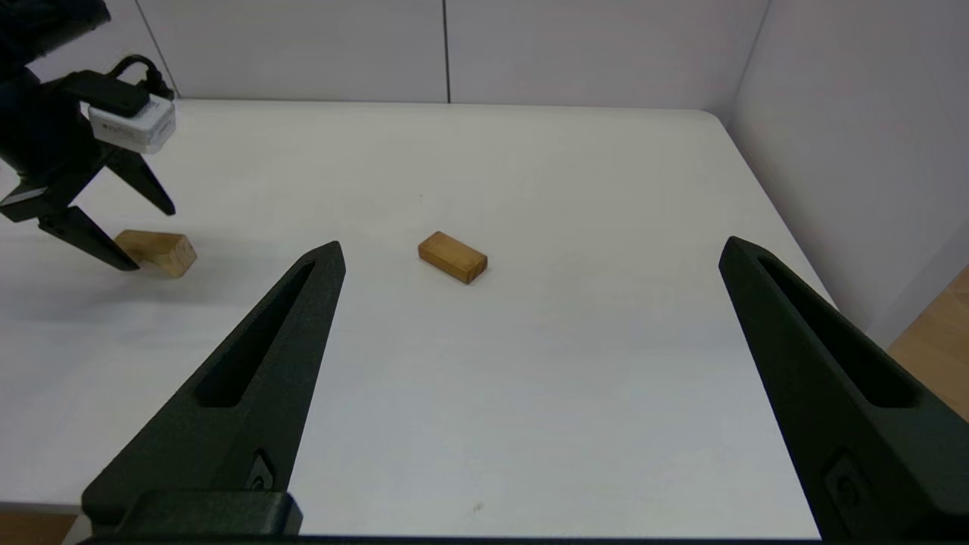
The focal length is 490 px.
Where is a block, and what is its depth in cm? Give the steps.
Position in the image: (456, 258)
Opposite edges: (423, 241), (481, 272)
Size in pixels = sqrt((481 - 423)**2 + (272 - 241)**2) = 66 px
True size ~ 6.1 cm
Distance from the camera = focal length * true size / size in pixels = 490 * 6.1 / 66 = 45.3 cm
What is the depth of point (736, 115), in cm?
64.7
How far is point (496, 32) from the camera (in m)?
0.61
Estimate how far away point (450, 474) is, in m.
0.30
